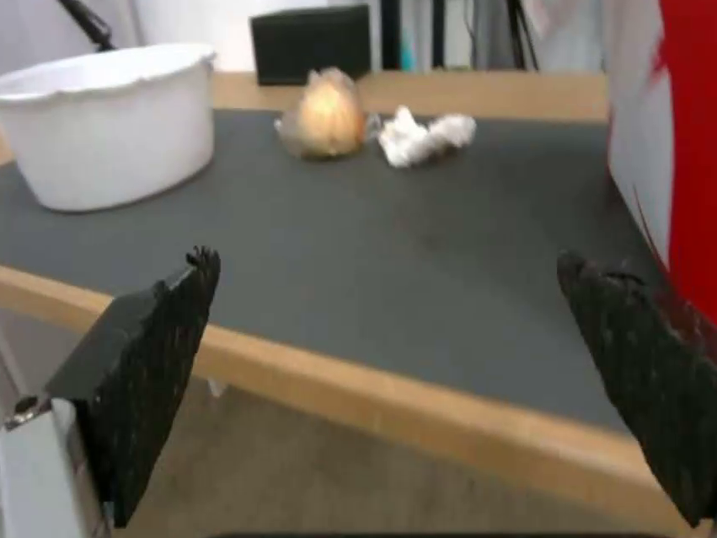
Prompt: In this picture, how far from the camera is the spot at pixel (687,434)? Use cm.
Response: Approximately 8.0 cm.

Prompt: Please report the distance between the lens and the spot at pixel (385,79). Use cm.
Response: That's 74.5 cm.

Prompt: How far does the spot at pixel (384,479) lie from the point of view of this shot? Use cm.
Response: Roughly 106.0 cm from the viewpoint.

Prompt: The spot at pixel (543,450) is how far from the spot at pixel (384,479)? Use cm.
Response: ~93.3 cm

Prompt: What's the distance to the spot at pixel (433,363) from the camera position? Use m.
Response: Close to 0.228 m.

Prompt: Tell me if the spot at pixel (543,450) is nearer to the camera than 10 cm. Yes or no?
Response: no

